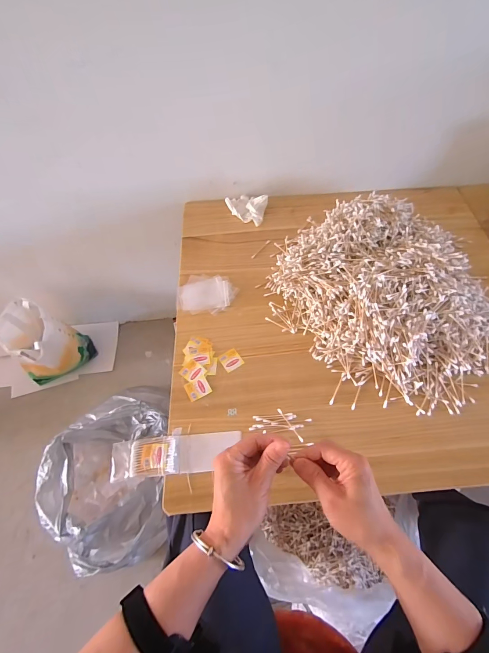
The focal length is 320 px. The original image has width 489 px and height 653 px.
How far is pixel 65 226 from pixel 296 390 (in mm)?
1391

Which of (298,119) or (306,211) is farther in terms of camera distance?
(298,119)

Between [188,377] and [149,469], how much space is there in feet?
0.614

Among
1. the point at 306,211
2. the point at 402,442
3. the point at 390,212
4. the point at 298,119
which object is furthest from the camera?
the point at 298,119

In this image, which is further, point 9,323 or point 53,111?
point 9,323

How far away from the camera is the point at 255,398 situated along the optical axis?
0.628 meters

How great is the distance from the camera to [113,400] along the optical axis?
4.081ft

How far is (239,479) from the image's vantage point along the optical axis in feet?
1.055

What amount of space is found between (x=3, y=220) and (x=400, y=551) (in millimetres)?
2289

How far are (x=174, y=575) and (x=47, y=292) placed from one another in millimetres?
2230

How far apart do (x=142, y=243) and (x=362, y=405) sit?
1338mm

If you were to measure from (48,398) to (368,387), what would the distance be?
5.270 feet

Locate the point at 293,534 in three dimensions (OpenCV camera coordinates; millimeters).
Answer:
(132, 545, 813)

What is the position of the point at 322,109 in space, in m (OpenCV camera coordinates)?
(0.267, -0.725, 1.109)

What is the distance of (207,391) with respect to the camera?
651 millimetres

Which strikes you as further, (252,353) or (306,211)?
(306,211)

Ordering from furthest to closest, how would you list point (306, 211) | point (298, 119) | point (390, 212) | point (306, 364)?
point (298, 119)
point (306, 211)
point (390, 212)
point (306, 364)

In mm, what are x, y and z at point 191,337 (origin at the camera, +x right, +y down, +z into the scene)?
(-114, 28, 731)

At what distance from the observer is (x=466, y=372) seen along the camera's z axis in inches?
23.97

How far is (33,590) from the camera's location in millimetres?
1068

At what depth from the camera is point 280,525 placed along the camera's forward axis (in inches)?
33.50

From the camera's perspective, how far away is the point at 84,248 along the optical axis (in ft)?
5.203

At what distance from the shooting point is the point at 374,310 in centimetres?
61.0
